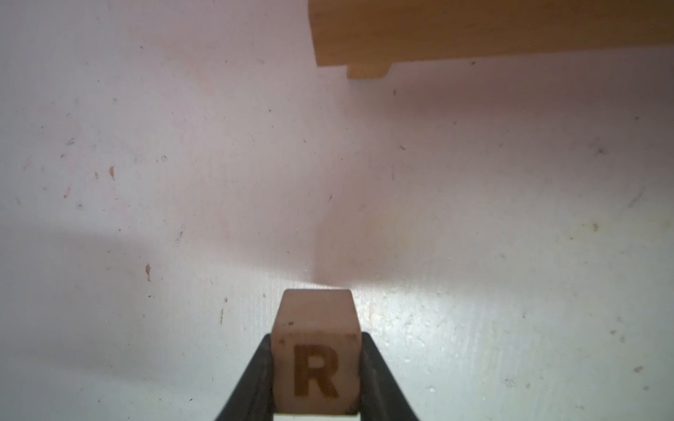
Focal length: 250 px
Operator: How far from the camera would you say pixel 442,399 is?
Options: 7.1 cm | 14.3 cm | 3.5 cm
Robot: 14.3 cm
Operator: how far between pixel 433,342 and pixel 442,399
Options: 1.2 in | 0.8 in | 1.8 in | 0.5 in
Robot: 1.2 in
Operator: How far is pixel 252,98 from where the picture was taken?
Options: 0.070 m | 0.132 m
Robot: 0.132 m
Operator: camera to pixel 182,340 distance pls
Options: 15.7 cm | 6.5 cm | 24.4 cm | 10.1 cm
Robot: 15.7 cm
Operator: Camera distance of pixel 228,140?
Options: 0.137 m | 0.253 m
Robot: 0.137 m
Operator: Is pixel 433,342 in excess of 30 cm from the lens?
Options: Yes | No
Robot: No
